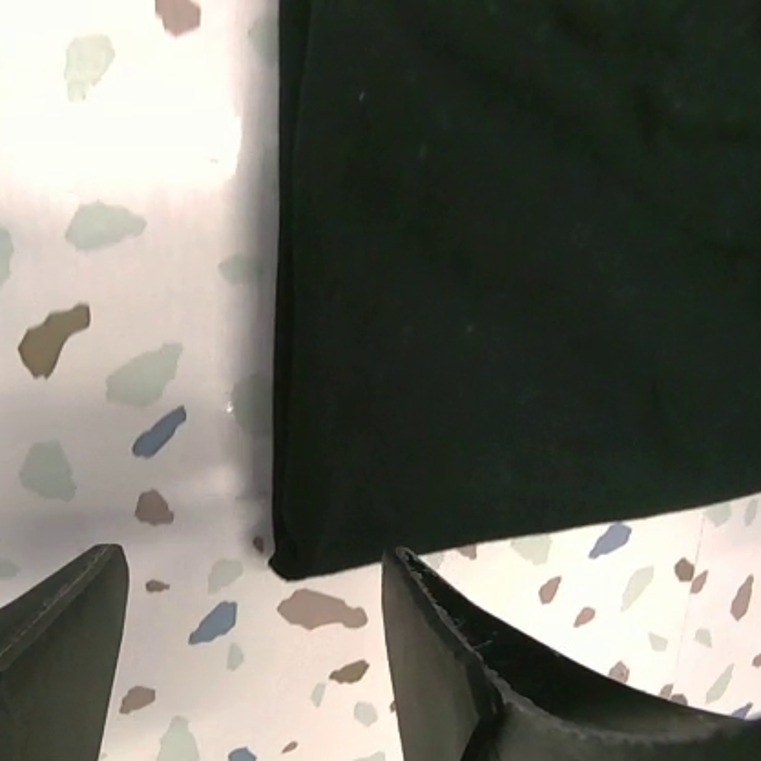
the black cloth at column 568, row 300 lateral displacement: 0.088 meters to the right
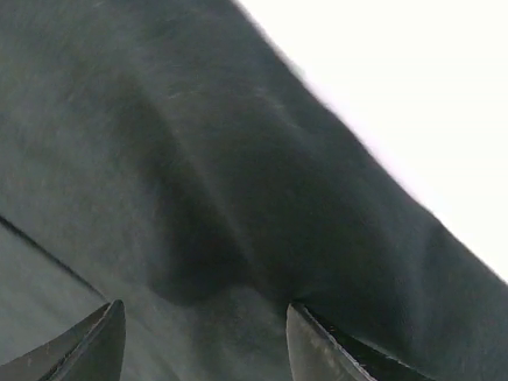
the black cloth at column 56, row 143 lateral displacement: 0.044 meters to the left
